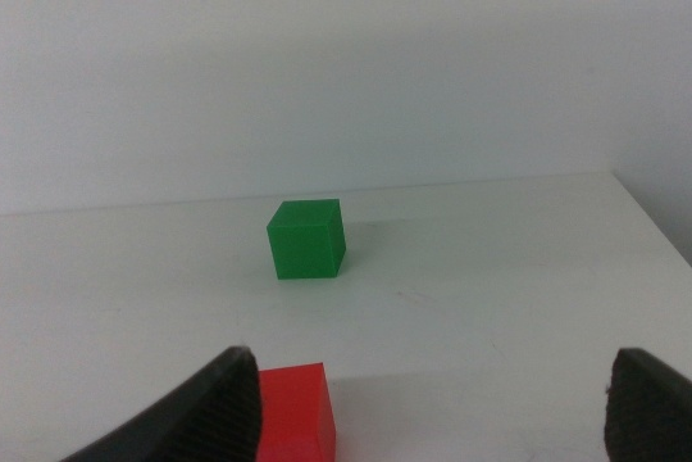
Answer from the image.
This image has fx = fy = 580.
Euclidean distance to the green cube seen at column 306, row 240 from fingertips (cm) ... 36.0
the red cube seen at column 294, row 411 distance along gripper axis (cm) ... 12.4
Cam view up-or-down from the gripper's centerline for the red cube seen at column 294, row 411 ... down
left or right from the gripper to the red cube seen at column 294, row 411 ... left
